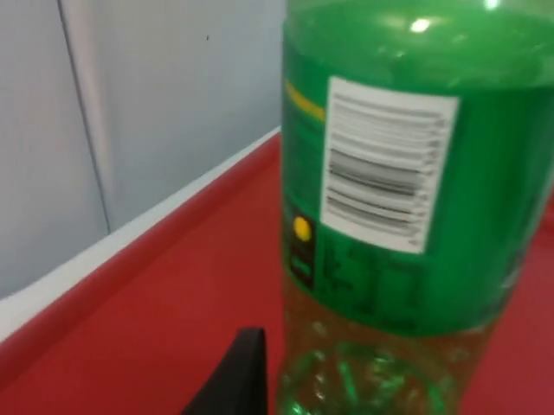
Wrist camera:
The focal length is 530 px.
**Question:** How far away does the point at (515, 354) sit from the point where this was shot? I need it in inches.
**Answer:** 9.5 inches.

**Question:** How much farther from the camera is the point at (276, 110) than the point at (97, 339)? I need it in inches.
**Answer:** 9.7 inches.

**Question:** Does the point at (215, 213) appear closer to the camera than the point at (144, 339) in this picture?
**Answer:** No.

**Question:** how far apart the point at (144, 339) and the point at (276, 110)
I need it in inches.
**Answer:** 11.6 inches.

**Question:** How much distance lies between the point at (97, 339) and the point at (271, 283), point to point? I need it in inches.
**Answer:** 3.4 inches.

**Question:** Judging by depth only, is the point at (271, 283) nearer to the viewer than the point at (490, 401)?
**Answer:** No.

